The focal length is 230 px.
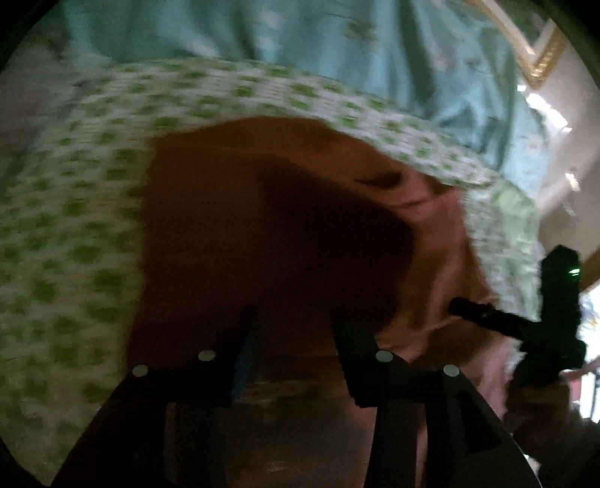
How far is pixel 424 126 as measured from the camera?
1.096ft

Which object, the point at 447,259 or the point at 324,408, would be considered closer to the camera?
the point at 324,408

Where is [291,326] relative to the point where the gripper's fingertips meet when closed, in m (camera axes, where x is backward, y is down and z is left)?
(-0.054, 0.026, 0.003)

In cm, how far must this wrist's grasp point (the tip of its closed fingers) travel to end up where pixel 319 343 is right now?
7.2

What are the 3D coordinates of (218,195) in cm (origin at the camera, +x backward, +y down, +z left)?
(-19.9, -5.2, 7.1)

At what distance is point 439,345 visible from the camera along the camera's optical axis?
22.6cm

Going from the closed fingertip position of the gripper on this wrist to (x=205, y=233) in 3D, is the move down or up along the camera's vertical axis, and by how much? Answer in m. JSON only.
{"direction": "up", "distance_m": 0.051}

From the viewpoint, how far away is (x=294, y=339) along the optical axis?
7.12 inches

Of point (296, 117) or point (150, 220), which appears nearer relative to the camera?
point (150, 220)

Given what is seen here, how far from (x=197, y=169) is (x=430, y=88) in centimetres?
40.8

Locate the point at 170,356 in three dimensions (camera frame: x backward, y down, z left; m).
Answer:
(-0.145, 0.079, 0.095)

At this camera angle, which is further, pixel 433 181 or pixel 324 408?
pixel 433 181

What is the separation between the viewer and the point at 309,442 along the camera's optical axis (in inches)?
5.75

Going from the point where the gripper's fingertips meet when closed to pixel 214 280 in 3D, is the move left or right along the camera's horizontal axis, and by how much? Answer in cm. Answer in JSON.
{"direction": "left", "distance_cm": 6.6}

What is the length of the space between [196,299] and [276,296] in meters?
0.07

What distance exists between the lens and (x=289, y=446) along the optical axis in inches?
5.50

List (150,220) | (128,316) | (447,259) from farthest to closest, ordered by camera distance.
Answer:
(447,259), (150,220), (128,316)

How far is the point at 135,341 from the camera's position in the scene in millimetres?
141

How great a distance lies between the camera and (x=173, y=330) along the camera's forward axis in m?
0.16

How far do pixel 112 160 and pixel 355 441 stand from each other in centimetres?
38.8

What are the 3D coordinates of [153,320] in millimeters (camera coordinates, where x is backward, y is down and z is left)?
(-154, 54, 113)

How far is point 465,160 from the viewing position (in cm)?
37.6

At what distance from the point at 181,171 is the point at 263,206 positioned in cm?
8.9

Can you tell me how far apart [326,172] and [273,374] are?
8.61 inches

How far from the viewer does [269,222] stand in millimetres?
207

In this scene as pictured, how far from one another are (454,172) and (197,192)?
1.585 feet

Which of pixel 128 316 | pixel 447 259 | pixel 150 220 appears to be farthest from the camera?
pixel 447 259
